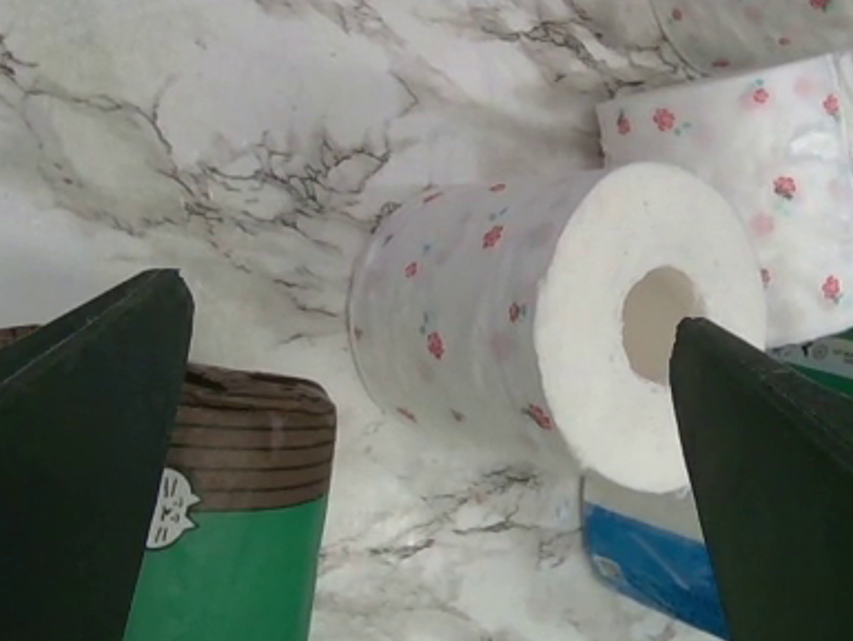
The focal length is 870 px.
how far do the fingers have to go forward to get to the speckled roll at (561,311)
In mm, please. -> ~65mm
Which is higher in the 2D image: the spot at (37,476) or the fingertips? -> the fingertips
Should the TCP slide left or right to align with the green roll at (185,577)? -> left
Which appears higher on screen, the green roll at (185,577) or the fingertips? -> the fingertips
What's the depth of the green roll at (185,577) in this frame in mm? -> ~199mm
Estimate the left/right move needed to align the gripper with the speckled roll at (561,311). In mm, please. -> 38mm to the right
